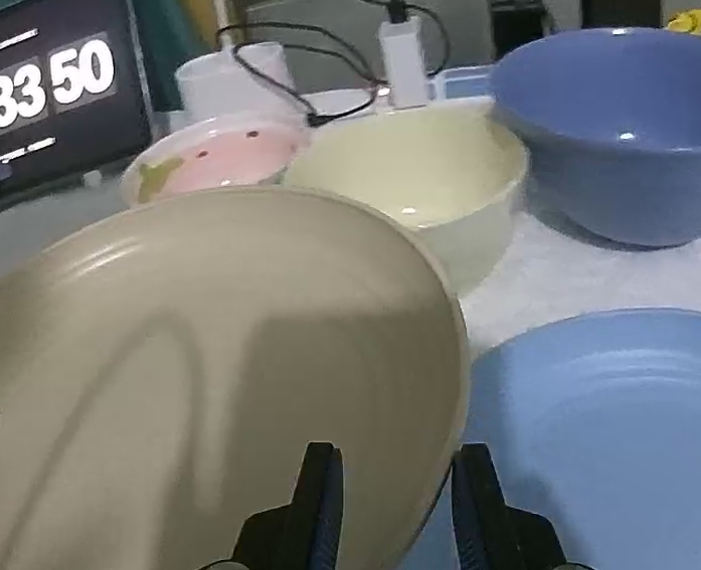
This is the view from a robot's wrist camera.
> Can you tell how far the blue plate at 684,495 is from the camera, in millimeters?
189 mm
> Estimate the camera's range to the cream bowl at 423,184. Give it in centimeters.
34.6 cm
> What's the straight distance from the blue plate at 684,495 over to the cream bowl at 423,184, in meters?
0.219 m
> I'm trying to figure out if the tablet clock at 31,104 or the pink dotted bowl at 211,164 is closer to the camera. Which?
the pink dotted bowl
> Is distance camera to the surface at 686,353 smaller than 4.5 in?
no
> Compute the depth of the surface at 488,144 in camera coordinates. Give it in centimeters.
31.4 cm
